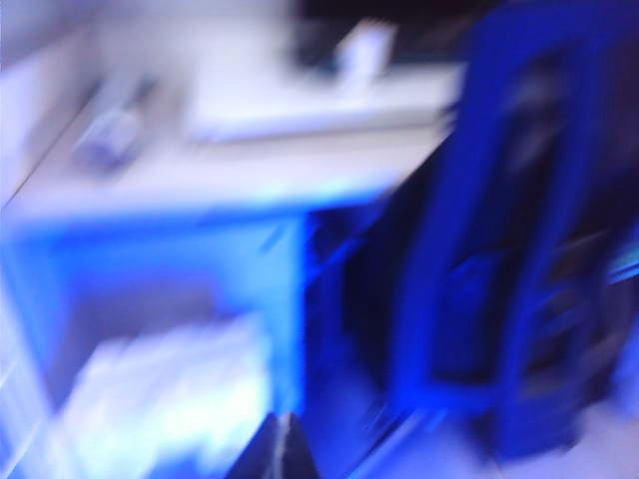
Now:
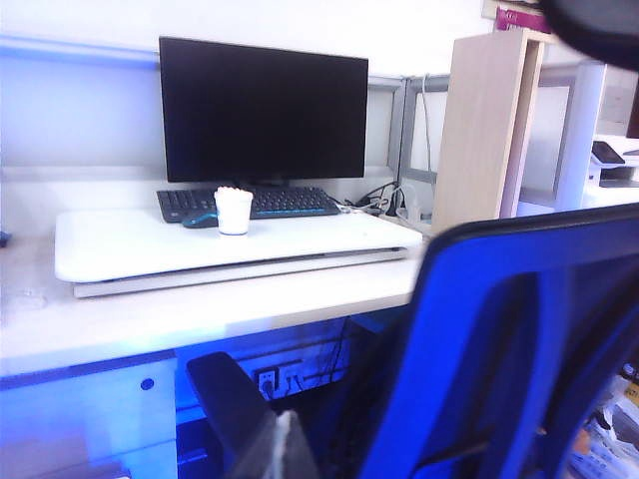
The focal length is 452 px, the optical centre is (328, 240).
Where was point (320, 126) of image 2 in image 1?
out of view
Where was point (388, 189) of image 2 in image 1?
hidden
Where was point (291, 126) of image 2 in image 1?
out of view
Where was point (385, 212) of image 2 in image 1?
hidden
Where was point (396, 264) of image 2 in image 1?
hidden
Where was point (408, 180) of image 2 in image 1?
hidden
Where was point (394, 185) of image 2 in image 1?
hidden
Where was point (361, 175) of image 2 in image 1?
hidden
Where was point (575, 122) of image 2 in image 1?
out of view
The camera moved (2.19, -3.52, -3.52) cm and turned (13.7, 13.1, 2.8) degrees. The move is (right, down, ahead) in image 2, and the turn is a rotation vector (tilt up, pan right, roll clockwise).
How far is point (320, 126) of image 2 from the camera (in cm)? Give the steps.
Same point in image 1: out of view, so can't triangulate
Estimated depth ≈ 127.3 cm
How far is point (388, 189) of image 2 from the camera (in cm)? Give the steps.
Same point in image 1: hidden, so can't triangulate
Estimated depth ≈ 153.8 cm
